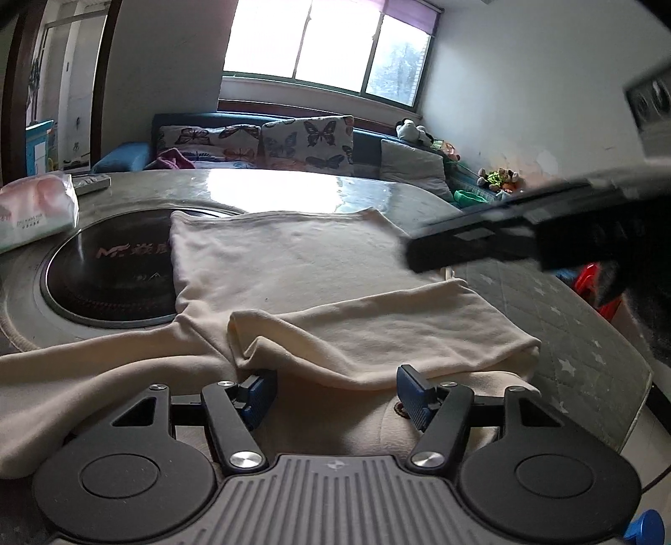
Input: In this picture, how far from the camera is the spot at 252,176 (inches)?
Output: The spot at 252,176 sits about 21.7 inches away.
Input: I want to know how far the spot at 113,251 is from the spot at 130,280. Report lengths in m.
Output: About 0.066 metres apart.
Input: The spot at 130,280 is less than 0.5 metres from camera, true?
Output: yes
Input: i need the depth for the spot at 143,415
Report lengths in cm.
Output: Somewhere near 7.7 centimetres.
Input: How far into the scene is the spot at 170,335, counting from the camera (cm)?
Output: Somewhere near 17.2 centimetres.
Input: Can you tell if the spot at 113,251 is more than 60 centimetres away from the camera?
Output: no
